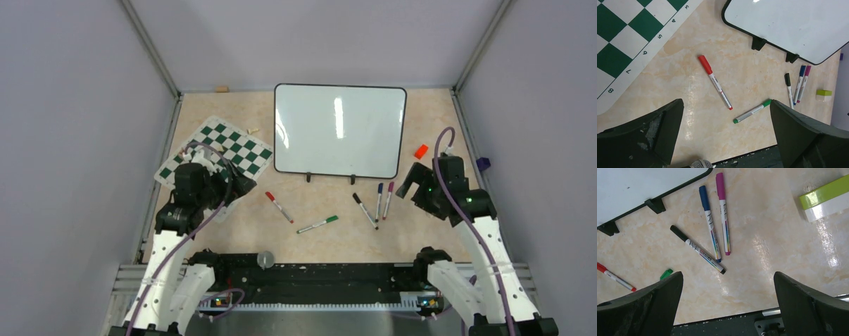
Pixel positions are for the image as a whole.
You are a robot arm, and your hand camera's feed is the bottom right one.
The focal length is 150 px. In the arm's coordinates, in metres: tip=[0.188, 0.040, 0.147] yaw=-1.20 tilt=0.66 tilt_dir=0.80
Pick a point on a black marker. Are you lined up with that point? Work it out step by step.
Black marker: pixel (697, 249)
Spot straight below the gripper: (752, 244)
Error right in the image ≈ -0.108 m
Error up in the image ≈ -0.017 m
Image right, in the arm's axes = (cos(yaw), sin(yaw)) = (cos(-1.20), sin(-1.20)) = (0.362, -0.932)
Image up, in the arm's axes = (-sin(yaw), cos(yaw)) = (0.932, 0.362)
Move = error right · image right + error up · image up = -0.108 · (0.362, -0.932) + (-0.017) · (0.932, 0.362) = (-0.055, 0.095) m
Target = tip + move = (0.188, 0.040) + (-0.055, 0.095) = (0.133, 0.135) m
Distance to move = √((-0.055)² + 0.095²) = 0.110 m
Lined up (within 0.02 m)? 0.110 ≥ 0.02, so no
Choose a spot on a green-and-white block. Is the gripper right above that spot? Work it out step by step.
Green-and-white block: pixel (830, 197)
Spot straight below the gripper: (752, 244)
Error right in the image ≈ 0.105 m
Error up in the image ≈ 0.078 m
Image right, in the arm's axes = (cos(yaw), sin(yaw)) = (cos(-1.20), sin(-1.20)) = (0.362, -0.932)
Image up, in the arm's axes = (-sin(yaw), cos(yaw)) = (0.932, 0.362)
Move = error right · image right + error up · image up = 0.105 · (0.362, -0.932) + 0.078 · (0.932, 0.362) = (0.111, -0.070) m
Target = tip + move = (0.188, 0.040) + (0.111, -0.070) = (0.299, -0.030) m
Distance to move = √(0.111² + (-0.070)²) = 0.131 m
Lined up (within 0.02 m)? 0.131 ≥ 0.02, so no
